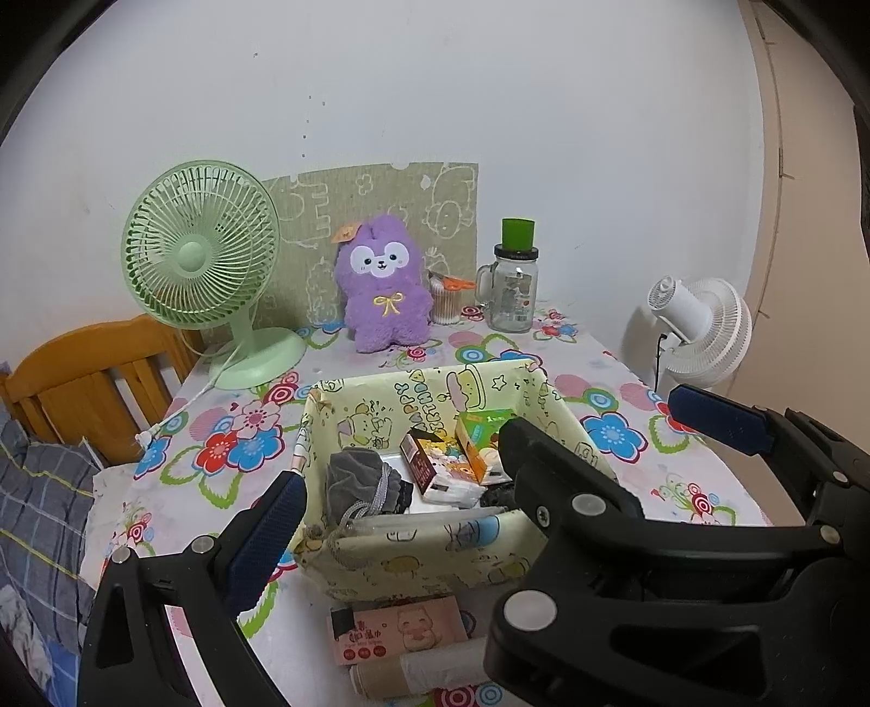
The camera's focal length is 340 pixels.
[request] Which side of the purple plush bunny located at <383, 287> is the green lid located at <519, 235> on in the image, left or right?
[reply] right
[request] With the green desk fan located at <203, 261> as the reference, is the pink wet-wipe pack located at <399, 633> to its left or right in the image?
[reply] right
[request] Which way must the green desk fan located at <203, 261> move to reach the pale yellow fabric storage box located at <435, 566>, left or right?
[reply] right
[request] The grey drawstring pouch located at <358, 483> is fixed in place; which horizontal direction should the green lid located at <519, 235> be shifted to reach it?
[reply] left
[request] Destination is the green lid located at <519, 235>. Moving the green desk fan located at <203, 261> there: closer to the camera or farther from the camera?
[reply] farther
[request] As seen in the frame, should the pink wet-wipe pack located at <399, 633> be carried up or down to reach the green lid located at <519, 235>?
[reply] up
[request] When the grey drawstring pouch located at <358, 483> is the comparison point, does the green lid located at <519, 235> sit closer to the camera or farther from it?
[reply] farther
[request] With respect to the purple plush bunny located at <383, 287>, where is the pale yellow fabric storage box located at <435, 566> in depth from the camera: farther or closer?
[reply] closer
